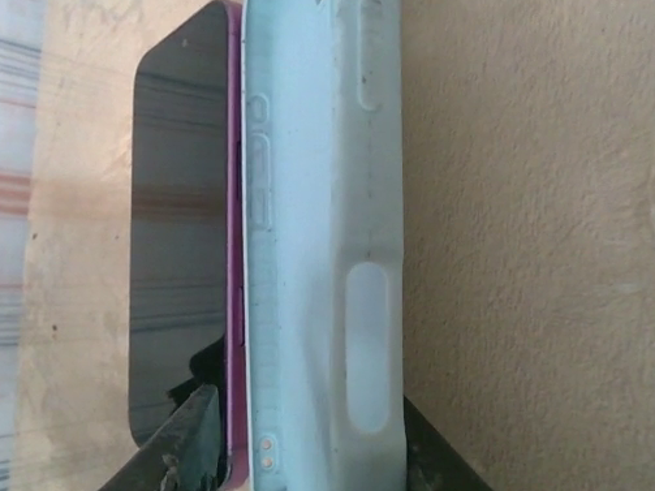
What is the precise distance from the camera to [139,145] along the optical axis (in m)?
0.191

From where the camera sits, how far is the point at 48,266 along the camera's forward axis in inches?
11.69

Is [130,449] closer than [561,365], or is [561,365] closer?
[561,365]

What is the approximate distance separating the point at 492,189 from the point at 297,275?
0.152ft

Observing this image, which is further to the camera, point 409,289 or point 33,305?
point 33,305

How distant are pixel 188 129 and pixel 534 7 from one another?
10.8 cm

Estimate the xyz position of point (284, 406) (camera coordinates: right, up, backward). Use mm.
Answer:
(-11, -40, -126)

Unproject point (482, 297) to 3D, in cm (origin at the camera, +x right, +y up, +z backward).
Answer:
(2.9, -1.0, -9.8)

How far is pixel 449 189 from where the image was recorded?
10.4 centimetres

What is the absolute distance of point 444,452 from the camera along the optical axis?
73 millimetres

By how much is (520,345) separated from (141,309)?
0.136m

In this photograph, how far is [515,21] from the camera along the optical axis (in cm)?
9.7

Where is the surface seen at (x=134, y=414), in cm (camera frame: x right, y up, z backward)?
(-7.0, -6.2, -18.3)

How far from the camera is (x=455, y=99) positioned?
10.5 centimetres

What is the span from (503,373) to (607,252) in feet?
0.090

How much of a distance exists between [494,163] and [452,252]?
19mm

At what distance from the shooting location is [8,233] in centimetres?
38.5

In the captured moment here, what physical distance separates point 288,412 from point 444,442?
5.6 centimetres

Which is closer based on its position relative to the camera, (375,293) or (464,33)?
(375,293)

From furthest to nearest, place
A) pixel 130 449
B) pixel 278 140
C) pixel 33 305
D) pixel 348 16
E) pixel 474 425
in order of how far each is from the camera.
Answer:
pixel 33 305
pixel 130 449
pixel 278 140
pixel 474 425
pixel 348 16

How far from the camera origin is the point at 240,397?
13.6 cm

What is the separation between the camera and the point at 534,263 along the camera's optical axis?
0.299 feet

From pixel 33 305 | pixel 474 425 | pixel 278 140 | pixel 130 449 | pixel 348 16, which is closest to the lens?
pixel 348 16
